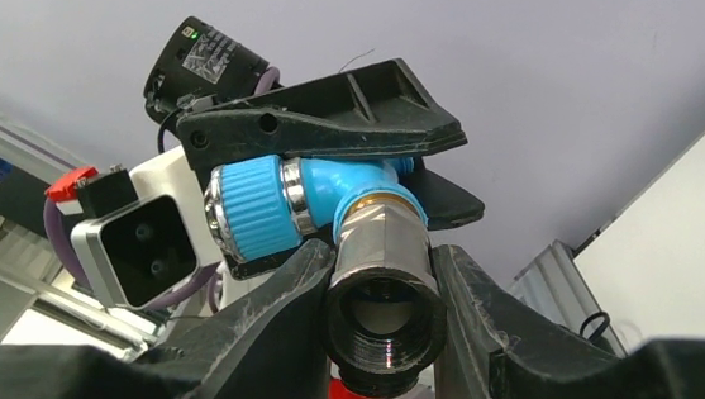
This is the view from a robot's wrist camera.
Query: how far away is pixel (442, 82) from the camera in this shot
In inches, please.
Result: Depth: 26.5 in.
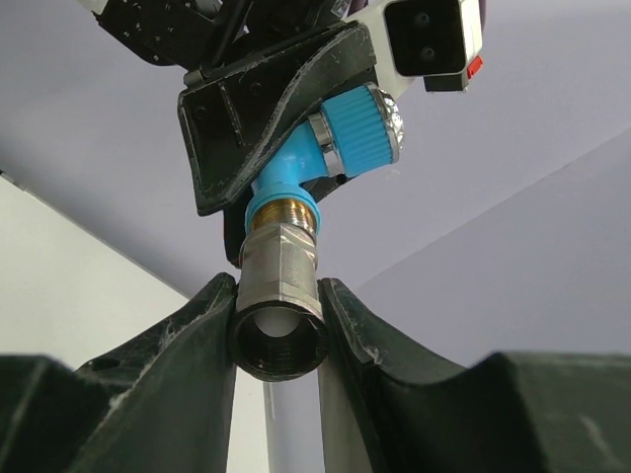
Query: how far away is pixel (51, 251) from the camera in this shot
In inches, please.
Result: Depth: 25.9 in.
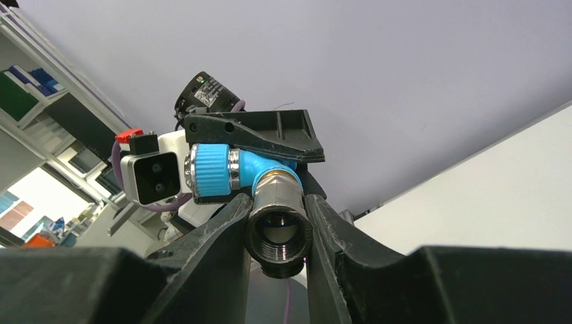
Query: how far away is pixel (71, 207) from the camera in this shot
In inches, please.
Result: Depth: 98.7 in.
